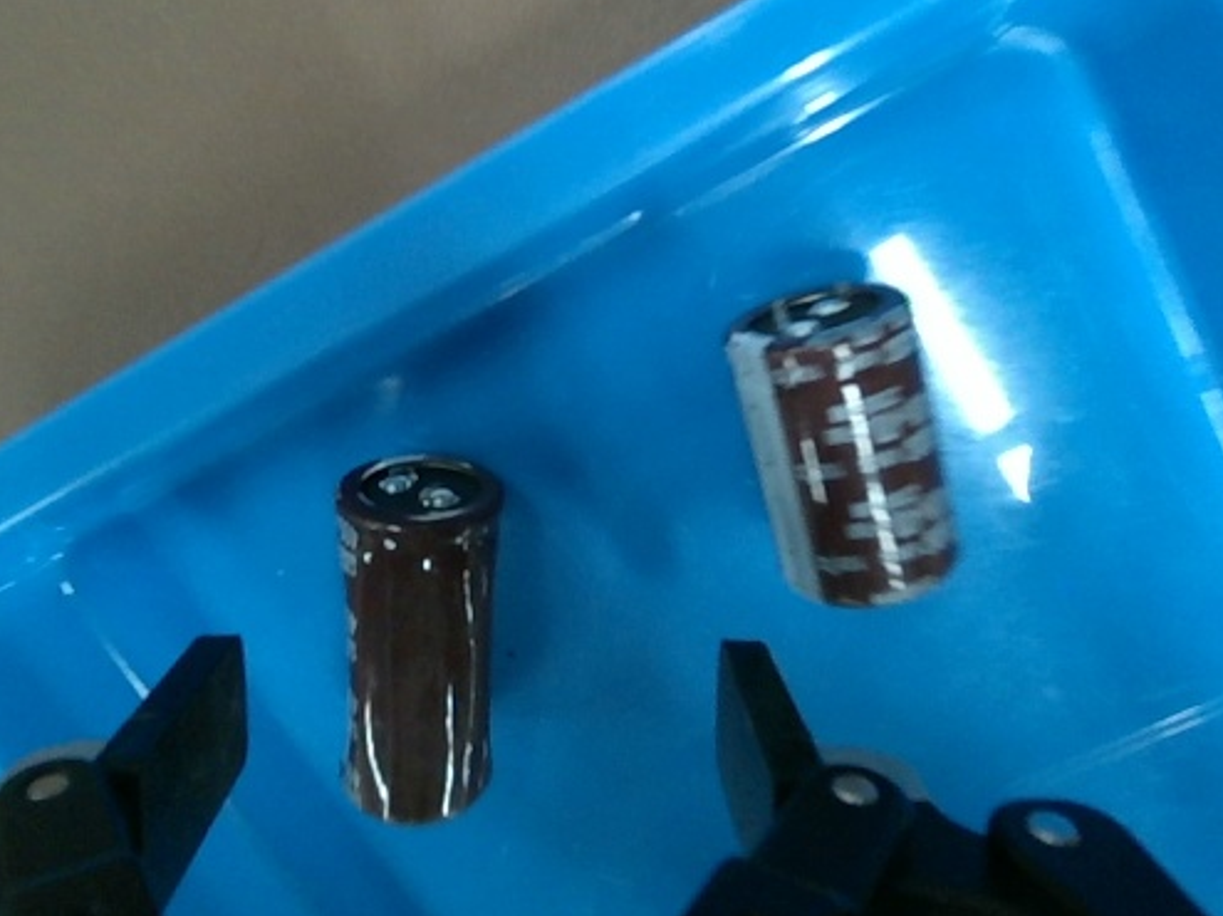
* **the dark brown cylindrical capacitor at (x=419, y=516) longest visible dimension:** 2.6 inches.
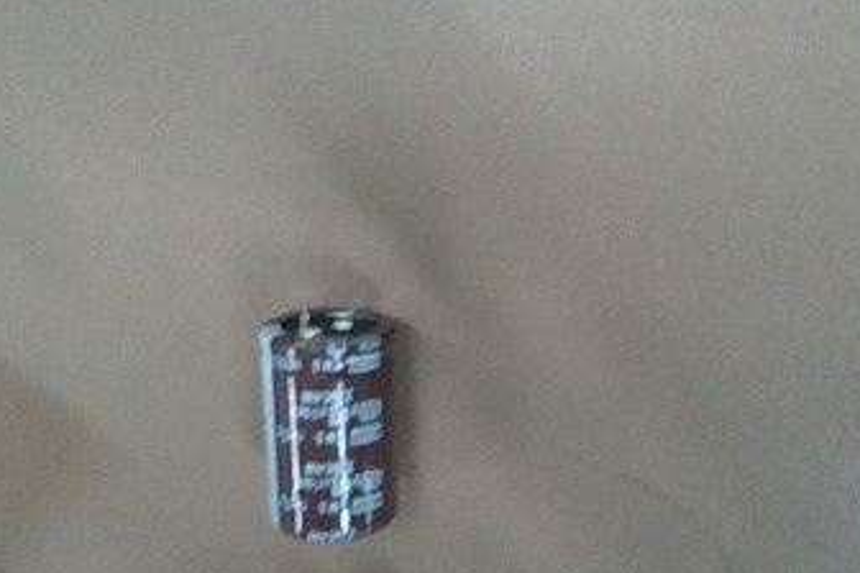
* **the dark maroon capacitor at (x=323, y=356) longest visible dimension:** 2.0 inches.
